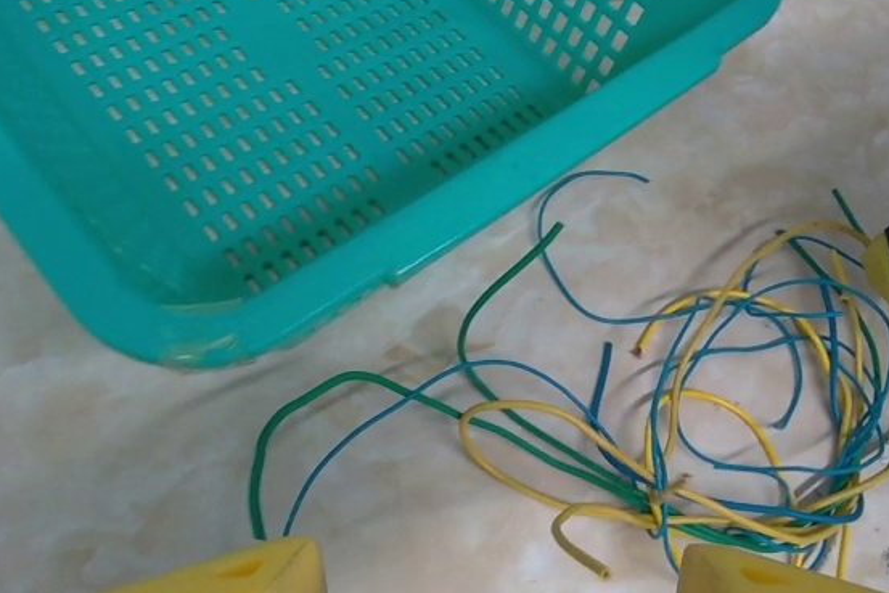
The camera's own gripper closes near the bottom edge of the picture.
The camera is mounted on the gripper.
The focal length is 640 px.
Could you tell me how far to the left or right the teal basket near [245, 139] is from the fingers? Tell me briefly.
4.6 in left to line up with the teal basket.
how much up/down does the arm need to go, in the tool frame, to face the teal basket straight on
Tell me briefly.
Just 1.2 in up.
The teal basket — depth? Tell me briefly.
Maybe 11.2 in.
